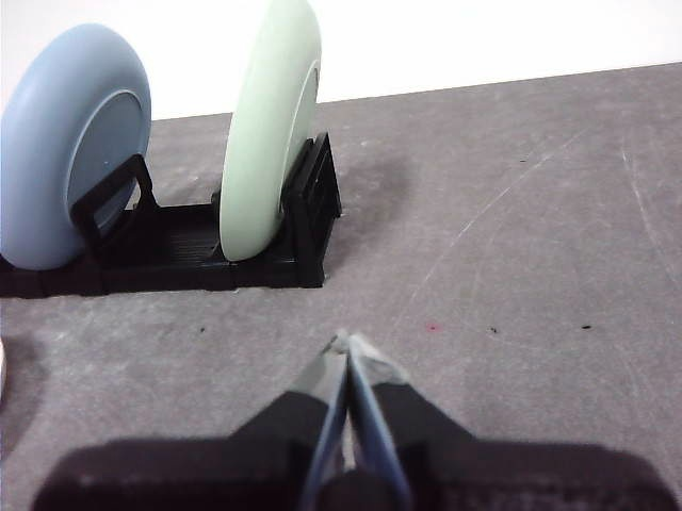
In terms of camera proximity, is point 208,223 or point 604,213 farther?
point 208,223

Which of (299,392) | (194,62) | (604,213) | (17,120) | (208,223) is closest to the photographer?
(299,392)

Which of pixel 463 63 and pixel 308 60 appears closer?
pixel 308 60

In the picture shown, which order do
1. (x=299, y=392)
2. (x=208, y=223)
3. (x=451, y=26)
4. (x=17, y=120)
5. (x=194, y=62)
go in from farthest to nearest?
(x=194, y=62) → (x=451, y=26) → (x=208, y=223) → (x=17, y=120) → (x=299, y=392)

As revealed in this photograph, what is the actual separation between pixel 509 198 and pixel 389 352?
0.208 metres

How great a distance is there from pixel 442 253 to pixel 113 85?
0.275m

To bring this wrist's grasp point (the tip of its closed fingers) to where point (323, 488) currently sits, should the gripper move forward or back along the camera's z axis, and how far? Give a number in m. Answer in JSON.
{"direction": "back", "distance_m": 0.042}

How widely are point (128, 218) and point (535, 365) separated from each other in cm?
36.9

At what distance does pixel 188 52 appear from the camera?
731 millimetres

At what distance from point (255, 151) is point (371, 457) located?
0.706ft

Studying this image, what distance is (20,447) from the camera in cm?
27.3

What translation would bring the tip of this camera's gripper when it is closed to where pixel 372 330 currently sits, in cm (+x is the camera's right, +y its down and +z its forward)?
(1.5, 2.4, 18.0)

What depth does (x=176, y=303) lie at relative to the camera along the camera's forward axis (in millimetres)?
367

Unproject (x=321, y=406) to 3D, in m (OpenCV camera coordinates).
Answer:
(-0.005, 0.029, 0.090)

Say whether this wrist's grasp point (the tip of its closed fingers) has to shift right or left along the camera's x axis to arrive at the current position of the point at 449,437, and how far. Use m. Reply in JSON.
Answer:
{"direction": "right", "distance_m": 0.017}

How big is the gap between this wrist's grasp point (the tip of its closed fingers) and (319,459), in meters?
0.052

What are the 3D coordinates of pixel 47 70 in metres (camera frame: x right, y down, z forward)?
(-0.187, -0.114, 0.297)

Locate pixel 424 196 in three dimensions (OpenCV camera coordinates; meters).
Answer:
(0.071, -0.055, 0.454)

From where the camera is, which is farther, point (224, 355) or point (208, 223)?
point (208, 223)

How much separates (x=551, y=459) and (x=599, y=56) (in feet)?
2.523

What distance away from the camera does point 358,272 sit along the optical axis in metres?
0.369

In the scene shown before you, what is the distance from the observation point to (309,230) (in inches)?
13.47

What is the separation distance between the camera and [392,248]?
1.277ft

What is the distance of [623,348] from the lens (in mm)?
272

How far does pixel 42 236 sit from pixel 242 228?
5.97 inches

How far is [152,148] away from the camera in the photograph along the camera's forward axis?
679 millimetres

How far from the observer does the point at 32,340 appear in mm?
353
